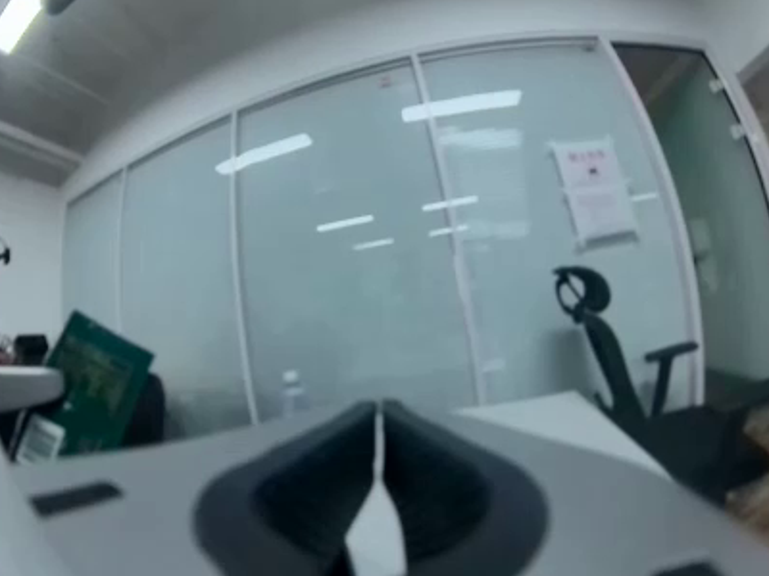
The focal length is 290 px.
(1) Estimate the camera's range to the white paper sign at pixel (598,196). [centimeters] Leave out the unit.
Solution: 108.0
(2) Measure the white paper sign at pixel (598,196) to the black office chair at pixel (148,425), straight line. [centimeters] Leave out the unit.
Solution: 181.2
